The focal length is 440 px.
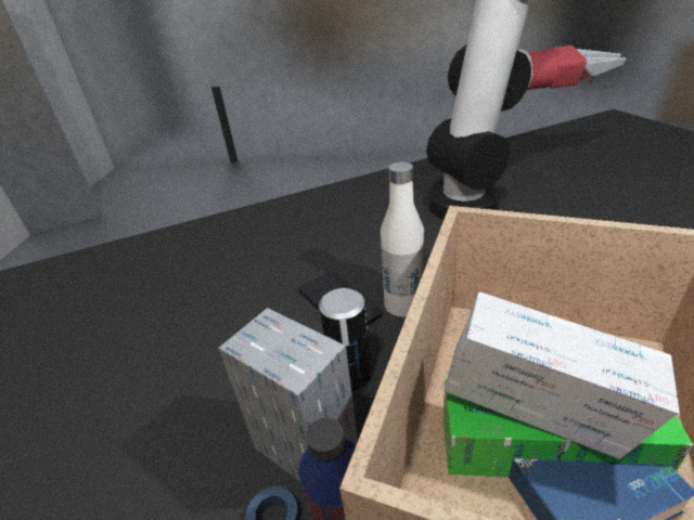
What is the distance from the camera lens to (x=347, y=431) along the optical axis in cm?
46.3

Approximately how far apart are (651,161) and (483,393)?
903 millimetres

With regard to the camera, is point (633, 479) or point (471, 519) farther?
point (633, 479)

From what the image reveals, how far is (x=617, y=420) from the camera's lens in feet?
1.208

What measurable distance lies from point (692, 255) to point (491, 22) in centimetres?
46.2

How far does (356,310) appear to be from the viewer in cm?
49.6

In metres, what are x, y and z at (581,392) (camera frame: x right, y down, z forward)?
(0.193, 0.109, 0.363)

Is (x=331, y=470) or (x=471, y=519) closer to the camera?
(x=471, y=519)

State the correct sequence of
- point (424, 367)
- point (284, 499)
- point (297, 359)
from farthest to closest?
point (424, 367), point (284, 499), point (297, 359)

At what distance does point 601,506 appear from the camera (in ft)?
1.297

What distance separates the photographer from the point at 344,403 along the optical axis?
0.438 m

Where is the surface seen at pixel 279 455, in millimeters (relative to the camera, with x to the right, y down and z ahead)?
(-73, 210, 474)

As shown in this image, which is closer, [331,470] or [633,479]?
[331,470]

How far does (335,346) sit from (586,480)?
267mm

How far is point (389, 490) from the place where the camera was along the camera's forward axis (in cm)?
29.3

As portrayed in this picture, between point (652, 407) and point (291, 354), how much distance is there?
0.295 metres

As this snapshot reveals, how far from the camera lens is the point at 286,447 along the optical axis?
447 mm

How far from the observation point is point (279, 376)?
0.382 metres

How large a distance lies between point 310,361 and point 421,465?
193 mm

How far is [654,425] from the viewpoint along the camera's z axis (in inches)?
13.98

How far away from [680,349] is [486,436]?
0.287 meters

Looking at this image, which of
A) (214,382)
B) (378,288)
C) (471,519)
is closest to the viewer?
(471,519)

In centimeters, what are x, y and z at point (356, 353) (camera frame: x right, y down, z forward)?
(1.1, 11.2, 52.7)
